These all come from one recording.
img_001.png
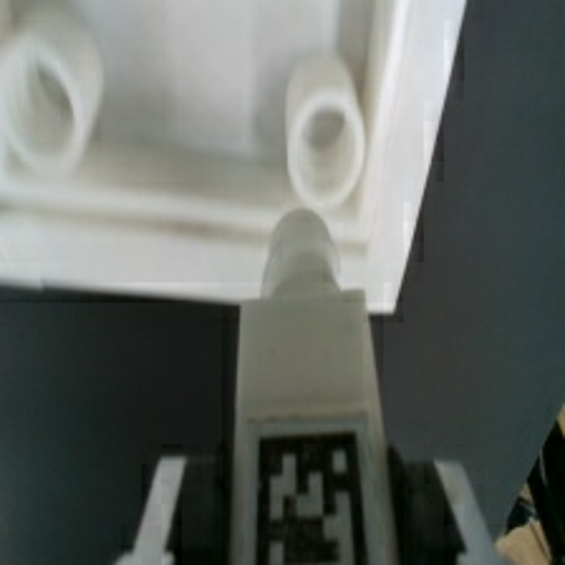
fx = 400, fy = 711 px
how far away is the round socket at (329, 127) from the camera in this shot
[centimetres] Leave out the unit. 19
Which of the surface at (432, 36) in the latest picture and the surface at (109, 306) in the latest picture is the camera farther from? surface at (109, 306) in the latest picture
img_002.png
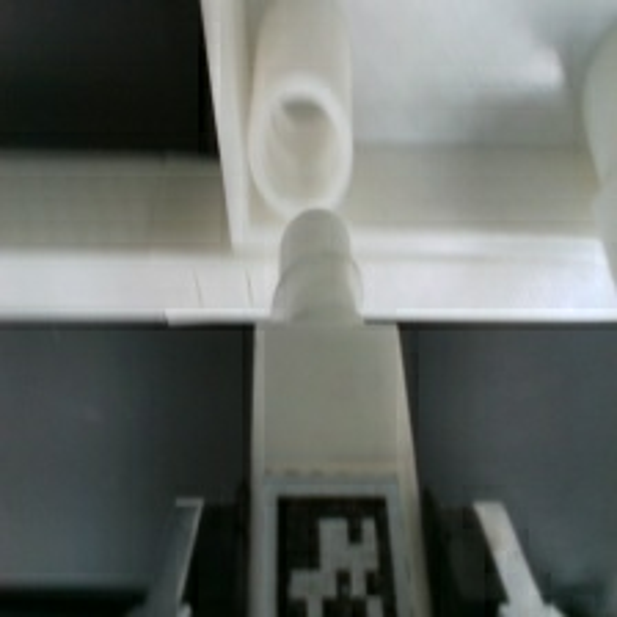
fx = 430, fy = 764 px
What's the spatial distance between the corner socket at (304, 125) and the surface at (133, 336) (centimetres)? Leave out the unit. 13
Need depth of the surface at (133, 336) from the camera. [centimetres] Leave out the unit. 24
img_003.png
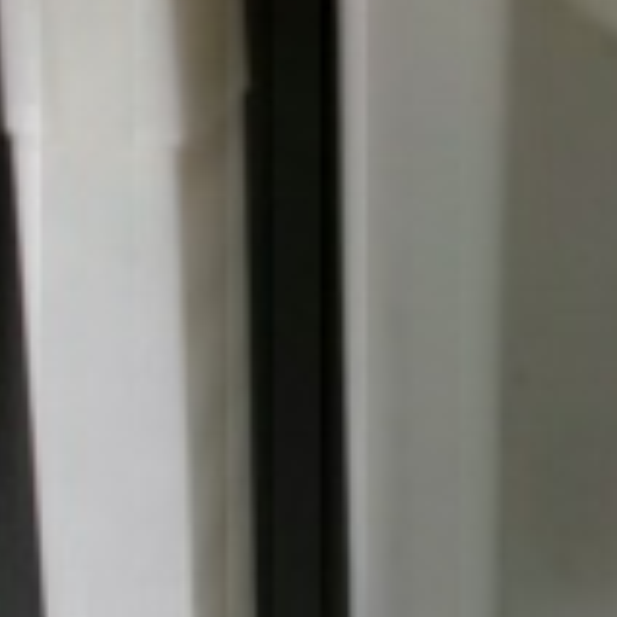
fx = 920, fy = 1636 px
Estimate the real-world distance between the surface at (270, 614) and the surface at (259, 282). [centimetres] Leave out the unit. 3
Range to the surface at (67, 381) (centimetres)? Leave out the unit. 12
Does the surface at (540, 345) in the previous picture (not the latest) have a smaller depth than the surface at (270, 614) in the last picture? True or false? False.
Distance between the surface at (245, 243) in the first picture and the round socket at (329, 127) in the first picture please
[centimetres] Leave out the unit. 5
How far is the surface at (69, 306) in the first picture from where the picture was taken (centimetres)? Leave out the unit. 23
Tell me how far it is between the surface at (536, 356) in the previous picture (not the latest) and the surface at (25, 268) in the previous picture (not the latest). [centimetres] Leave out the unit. 24
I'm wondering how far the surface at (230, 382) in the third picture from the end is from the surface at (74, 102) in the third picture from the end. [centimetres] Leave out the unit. 13
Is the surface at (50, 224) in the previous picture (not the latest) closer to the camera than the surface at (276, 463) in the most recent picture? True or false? False.
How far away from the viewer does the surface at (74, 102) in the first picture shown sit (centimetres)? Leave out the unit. 16
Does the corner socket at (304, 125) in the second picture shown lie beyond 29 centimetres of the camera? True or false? False.
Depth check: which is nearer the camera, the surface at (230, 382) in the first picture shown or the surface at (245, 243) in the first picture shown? surface at (245, 243) in the first picture shown
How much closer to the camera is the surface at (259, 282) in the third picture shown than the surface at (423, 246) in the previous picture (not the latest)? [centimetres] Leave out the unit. 2
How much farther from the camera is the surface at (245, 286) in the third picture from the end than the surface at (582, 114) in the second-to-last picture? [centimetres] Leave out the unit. 3
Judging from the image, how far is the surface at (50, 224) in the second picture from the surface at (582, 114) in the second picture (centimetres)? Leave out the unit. 20
